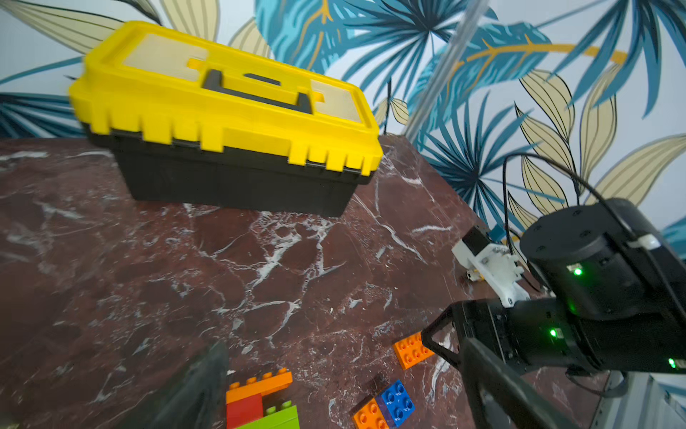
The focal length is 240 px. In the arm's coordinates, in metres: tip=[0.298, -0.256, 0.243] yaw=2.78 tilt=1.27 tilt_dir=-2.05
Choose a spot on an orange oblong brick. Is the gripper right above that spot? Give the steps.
Orange oblong brick: pixel (272, 383)
Spot straight below the gripper: (266, 419)
Offset right in the picture ≈ 0.000 m
Offset up in the picture ≈ 0.028 m
Picture right, in the arm's axes = (cos(yaw), sin(yaw)) = (cos(2.78), sin(2.78)) = (-0.935, 0.354)
Picture up, in the arm's axes = (-sin(yaw), cos(yaw)) = (-0.354, -0.935)
Move = offset right · picture right + offset up · picture up = 0.000 · (-0.935, 0.354) + 0.028 · (-0.354, -0.935) = (-0.010, -0.026) m
Goal = tip + move = (0.298, -0.256) + (-0.010, -0.026) = (0.288, -0.282) m
Length of the move = √((-0.010)² + (-0.026)²) = 0.028 m
Lined up (within 0.02 m)? 0.028 ≥ 0.02, so no
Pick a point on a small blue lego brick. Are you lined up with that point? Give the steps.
Small blue lego brick: pixel (394, 401)
Spot straight below the gripper: (266, 419)
Offset right in the picture ≈ 0.139 m
Offset up in the picture ≈ 0.020 m
Picture right, in the arm's axes = (cos(yaw), sin(yaw)) = (cos(2.78), sin(2.78)) = (-0.935, 0.354)
Picture up, in the arm's axes = (-sin(yaw), cos(yaw)) = (-0.354, -0.935)
Move = offset right · picture right + offset up · picture up = 0.139 · (-0.935, 0.354) + 0.020 · (-0.354, -0.935) = (-0.137, 0.031) m
Goal = tip + move = (0.298, -0.256) + (-0.137, 0.031) = (0.161, -0.225) m
Length of the move = √((-0.137)² + 0.031²) = 0.140 m
Lined up (within 0.02 m)? 0.140 ≥ 0.02, so no
